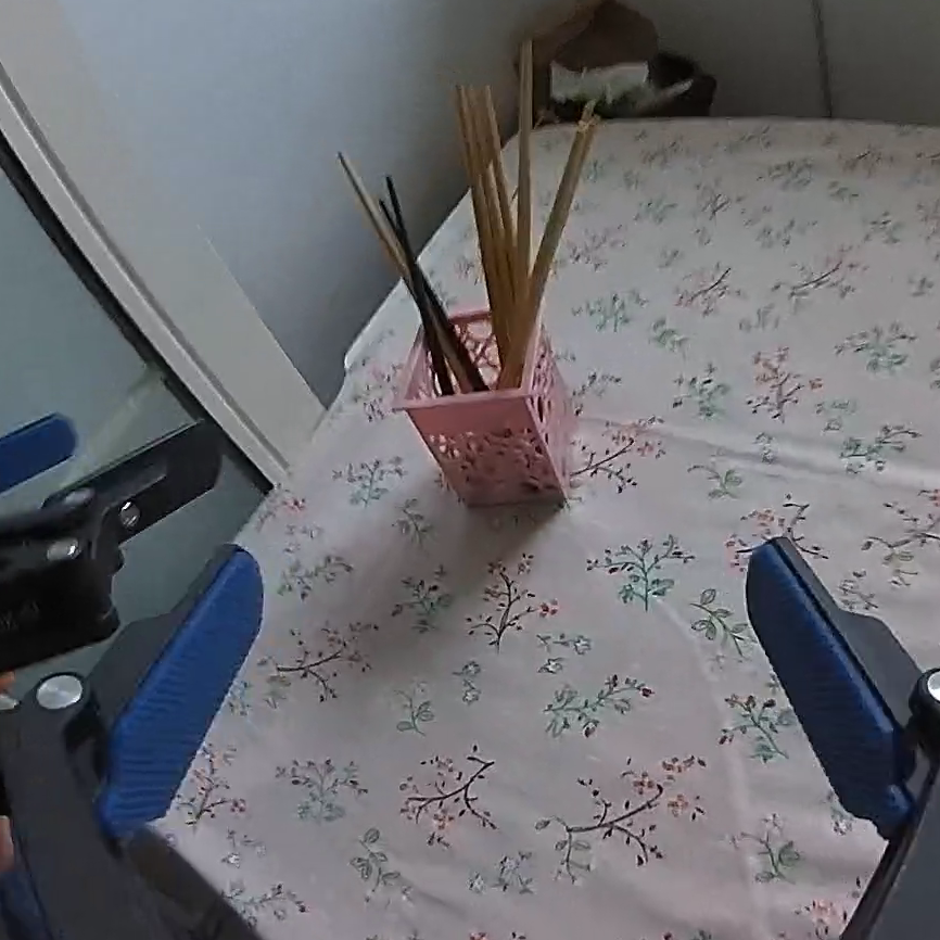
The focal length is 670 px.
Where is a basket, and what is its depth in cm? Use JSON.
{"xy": [503, 446], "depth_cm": 37.2}
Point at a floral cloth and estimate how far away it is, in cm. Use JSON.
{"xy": [508, 779], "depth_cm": 28.9}
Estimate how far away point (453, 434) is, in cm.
37.0
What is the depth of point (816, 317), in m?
0.433
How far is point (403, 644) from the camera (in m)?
0.362
